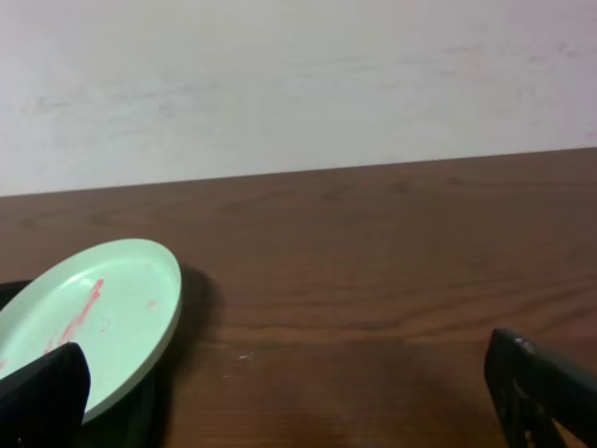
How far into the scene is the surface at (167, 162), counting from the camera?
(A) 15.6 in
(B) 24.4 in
B
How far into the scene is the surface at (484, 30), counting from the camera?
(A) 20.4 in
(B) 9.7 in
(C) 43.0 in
A
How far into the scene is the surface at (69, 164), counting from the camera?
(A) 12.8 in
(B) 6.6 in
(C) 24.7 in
C
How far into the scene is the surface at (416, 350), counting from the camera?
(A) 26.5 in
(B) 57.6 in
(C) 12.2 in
C
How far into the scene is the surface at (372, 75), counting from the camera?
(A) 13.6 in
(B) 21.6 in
B
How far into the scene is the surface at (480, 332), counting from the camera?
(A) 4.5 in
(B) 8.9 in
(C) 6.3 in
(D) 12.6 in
D
